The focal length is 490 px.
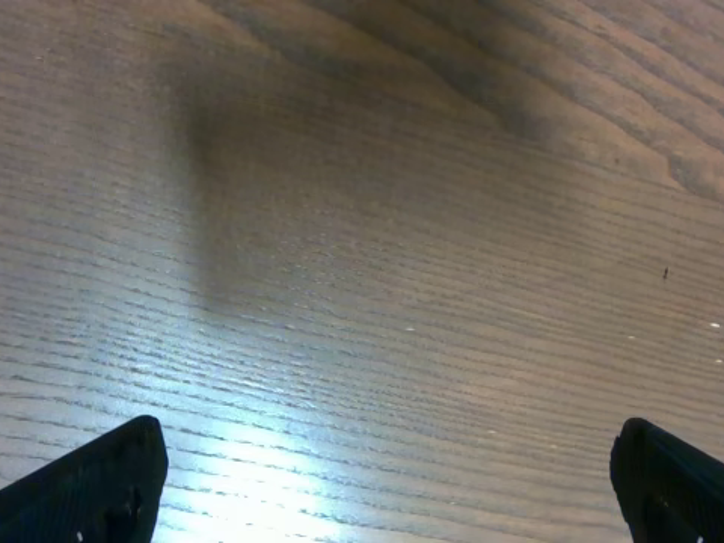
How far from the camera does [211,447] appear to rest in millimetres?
183

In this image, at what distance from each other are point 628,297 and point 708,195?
0.06 meters

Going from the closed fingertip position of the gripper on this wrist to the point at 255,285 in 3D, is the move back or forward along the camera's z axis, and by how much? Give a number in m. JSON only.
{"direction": "forward", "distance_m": 0.084}

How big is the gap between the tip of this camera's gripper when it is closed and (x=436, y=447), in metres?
0.11

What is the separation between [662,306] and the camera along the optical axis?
0.21 m

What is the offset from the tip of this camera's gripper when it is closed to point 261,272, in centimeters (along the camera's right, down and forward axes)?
(-4.0, -3.4, 8.4)

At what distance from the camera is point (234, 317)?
179 millimetres

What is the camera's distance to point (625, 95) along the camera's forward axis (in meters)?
0.19

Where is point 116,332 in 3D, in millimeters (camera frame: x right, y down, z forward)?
(-85, 21, 173)

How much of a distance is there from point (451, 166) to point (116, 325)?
0.13 metres

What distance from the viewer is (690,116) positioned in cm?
20.1

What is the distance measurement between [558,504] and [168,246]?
0.643ft

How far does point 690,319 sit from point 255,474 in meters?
0.20

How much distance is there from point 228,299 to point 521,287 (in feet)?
0.38

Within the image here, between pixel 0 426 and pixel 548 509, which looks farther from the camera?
pixel 548 509

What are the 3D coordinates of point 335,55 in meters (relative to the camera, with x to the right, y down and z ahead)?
(-0.009, -0.077, 0.173)

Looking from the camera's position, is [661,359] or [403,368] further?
[661,359]

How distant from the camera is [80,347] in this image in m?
0.17

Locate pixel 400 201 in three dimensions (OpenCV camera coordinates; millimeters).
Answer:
(15, -26, 184)

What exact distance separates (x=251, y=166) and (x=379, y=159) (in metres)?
0.05

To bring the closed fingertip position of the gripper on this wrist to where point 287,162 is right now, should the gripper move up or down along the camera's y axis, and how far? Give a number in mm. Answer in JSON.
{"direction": "up", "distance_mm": 73}

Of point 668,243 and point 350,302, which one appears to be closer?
point 350,302

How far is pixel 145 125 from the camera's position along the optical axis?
16.6 cm

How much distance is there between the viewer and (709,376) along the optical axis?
0.22m

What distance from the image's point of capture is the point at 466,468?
0.667 ft
